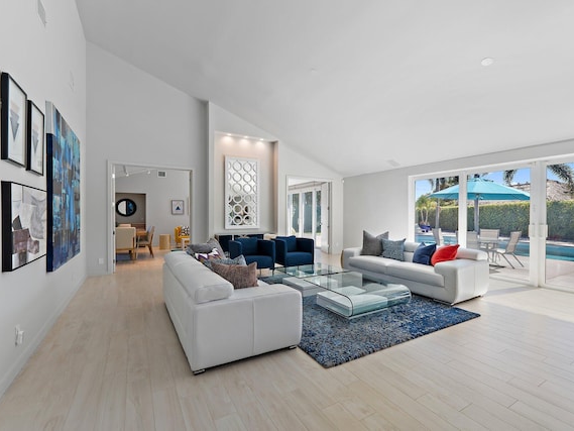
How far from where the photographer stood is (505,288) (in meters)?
4.51

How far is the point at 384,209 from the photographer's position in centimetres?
707

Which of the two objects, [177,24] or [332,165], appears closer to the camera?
[177,24]

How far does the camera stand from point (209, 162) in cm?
642

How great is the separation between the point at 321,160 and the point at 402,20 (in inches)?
189

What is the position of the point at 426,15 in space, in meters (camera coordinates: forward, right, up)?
(2.90, 1.41, 2.02)

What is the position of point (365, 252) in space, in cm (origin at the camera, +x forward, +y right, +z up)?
(533, 146, -69)

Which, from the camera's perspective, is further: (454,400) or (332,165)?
(332,165)

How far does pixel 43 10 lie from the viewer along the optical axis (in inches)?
114

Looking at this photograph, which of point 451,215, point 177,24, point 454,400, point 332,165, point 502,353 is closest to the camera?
point 454,400

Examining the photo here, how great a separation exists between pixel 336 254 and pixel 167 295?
18.2 feet

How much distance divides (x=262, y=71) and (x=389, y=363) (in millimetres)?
4461

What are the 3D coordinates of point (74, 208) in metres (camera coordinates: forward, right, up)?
(4.19, -2.99, 0.10)

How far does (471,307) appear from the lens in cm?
363

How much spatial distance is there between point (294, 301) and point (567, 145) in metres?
4.68

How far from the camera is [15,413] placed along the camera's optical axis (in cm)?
178

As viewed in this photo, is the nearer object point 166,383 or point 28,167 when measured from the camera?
point 166,383

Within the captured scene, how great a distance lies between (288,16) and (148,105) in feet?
12.6

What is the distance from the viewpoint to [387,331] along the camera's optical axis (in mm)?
2872

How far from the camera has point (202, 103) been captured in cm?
656

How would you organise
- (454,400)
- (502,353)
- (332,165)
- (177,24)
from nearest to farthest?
(454,400) → (502,353) → (177,24) → (332,165)

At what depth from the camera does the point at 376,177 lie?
7.32m

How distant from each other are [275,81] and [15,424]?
4.91m
